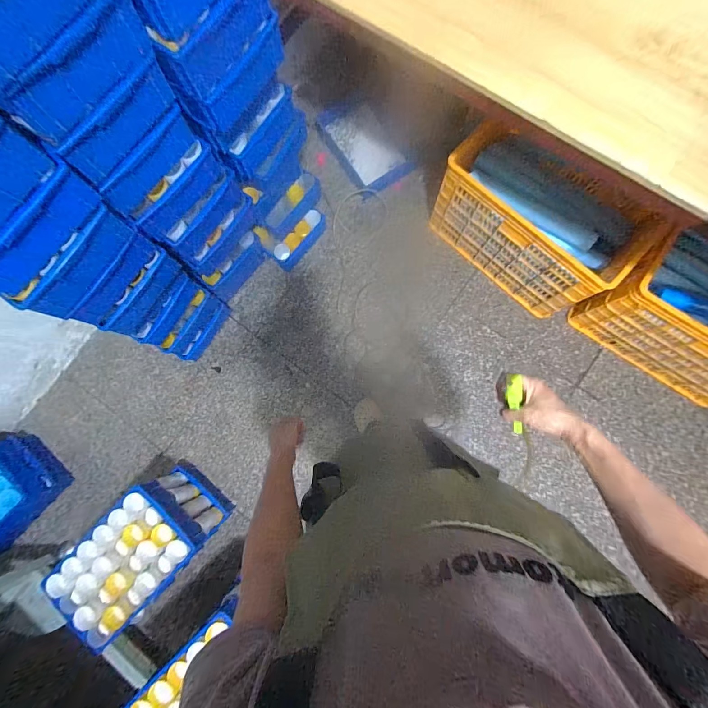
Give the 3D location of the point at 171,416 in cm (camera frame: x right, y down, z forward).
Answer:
(-72.6, 24.6, 134.1)

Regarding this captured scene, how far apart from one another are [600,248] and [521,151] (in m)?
0.417

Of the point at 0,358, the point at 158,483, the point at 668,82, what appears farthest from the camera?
the point at 0,358

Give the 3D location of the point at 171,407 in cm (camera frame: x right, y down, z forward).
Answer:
(-73.0, 21.3, 134.9)

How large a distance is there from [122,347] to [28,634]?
100.6cm

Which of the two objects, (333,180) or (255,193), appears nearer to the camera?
(255,193)

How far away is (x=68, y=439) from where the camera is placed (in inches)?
51.91

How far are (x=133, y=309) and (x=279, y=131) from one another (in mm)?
689

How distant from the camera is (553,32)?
0.707 m

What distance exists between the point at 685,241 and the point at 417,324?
830 mm

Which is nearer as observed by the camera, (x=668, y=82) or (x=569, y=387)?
(x=668, y=82)

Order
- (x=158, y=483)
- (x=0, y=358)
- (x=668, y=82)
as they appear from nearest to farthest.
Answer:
1. (x=668, y=82)
2. (x=158, y=483)
3. (x=0, y=358)

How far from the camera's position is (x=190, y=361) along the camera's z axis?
1.380 meters

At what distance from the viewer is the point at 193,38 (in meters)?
0.630

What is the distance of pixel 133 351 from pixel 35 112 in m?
0.998

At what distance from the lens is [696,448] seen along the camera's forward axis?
123.2 cm

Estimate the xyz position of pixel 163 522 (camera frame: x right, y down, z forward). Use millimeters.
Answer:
(-545, 484, 969)

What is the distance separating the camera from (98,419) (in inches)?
52.37

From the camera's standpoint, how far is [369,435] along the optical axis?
4.302ft

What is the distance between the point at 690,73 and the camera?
0.642 m

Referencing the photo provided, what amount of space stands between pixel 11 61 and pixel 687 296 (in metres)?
1.639

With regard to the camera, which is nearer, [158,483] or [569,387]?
[158,483]

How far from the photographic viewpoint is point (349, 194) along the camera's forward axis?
143.1cm
